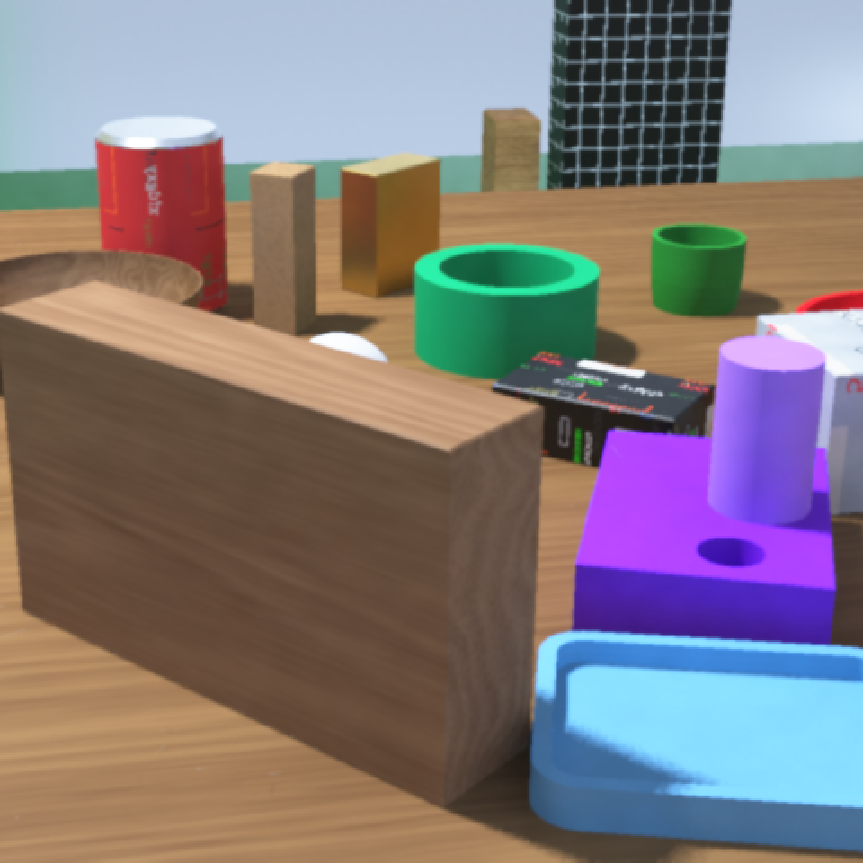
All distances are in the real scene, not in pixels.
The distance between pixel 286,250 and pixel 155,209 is 0.080 meters.
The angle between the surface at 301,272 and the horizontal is 90 degrees.
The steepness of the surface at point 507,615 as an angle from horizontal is 90 degrees.
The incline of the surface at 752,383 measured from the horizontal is 90 degrees.
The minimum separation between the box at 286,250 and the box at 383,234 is 0.059 meters.
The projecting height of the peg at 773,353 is 0.064 meters.
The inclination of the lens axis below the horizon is 22 degrees.
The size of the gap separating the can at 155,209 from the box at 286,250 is 0.032 meters.
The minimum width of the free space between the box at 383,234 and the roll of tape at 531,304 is 0.069 meters.
